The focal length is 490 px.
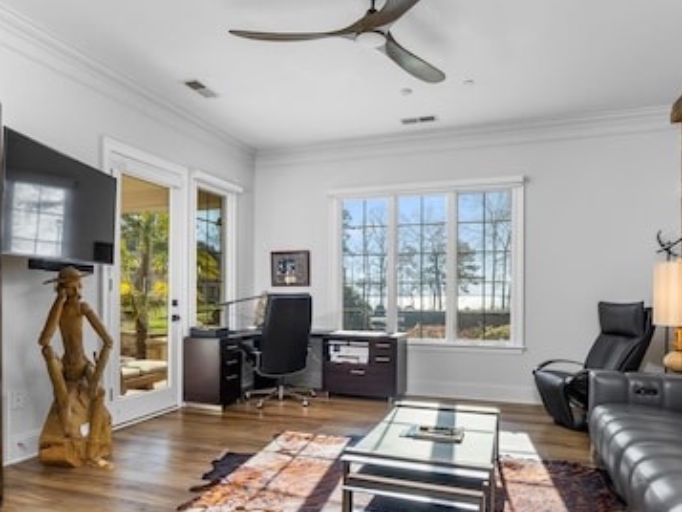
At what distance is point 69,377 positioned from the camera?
3169 millimetres

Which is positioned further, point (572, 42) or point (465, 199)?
point (465, 199)

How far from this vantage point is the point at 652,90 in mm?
4235

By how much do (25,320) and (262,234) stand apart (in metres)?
3.12

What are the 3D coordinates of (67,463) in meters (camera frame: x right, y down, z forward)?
(-1.72, 1.31, 3.01)

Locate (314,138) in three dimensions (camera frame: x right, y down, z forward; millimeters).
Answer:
(-294, -1304, 5656)

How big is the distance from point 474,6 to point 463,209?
252cm

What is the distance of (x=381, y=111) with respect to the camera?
480 cm

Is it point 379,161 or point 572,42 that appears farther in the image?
point 379,161

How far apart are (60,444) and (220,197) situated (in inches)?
125

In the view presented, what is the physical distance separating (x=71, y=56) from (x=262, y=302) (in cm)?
298

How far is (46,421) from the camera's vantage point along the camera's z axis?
3.13 metres

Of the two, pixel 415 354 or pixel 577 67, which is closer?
pixel 577 67

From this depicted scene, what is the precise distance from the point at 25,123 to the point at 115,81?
0.93 meters

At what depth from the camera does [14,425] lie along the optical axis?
124 inches

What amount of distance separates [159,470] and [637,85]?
4.68 meters

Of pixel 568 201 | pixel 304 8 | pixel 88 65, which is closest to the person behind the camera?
pixel 304 8

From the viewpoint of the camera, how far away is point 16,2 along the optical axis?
10.2 feet

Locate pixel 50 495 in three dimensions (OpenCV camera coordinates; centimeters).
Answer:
(-158, 132, 260)

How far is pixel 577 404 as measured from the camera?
3.89m

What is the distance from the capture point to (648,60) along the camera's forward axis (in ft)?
12.1

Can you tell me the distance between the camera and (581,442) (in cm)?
354

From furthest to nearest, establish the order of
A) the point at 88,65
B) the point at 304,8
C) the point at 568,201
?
the point at 568,201 > the point at 88,65 > the point at 304,8
